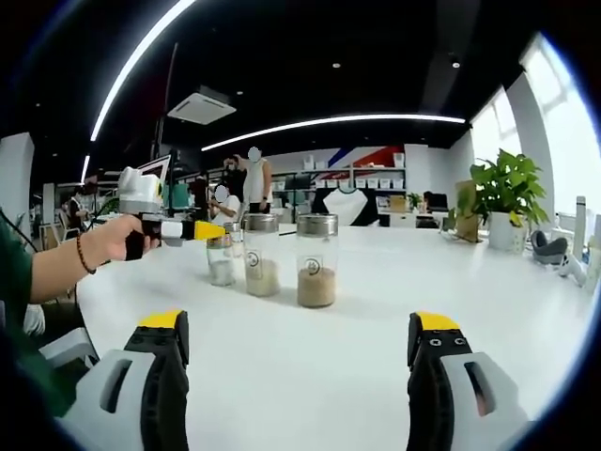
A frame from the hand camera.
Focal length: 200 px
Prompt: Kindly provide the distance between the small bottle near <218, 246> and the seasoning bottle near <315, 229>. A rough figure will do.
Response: roughly 7 inches

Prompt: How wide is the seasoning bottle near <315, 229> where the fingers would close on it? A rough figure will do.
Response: roughly 2 inches

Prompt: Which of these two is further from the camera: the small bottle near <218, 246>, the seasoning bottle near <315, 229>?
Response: Farther: the small bottle

